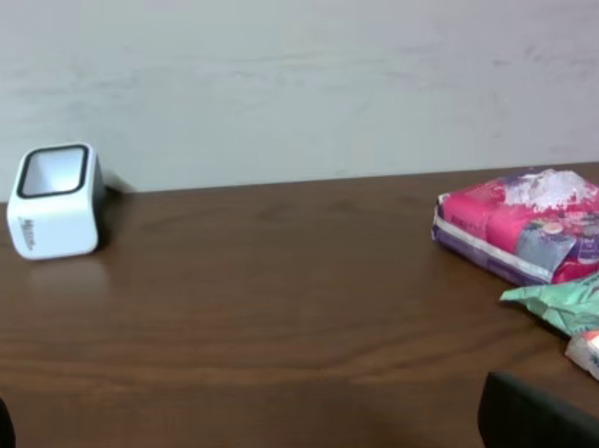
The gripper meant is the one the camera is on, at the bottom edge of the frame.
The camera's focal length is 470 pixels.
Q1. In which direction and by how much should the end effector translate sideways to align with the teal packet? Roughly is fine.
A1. Right 24 centimeters.

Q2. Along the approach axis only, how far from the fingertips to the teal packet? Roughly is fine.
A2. 20 centimeters.

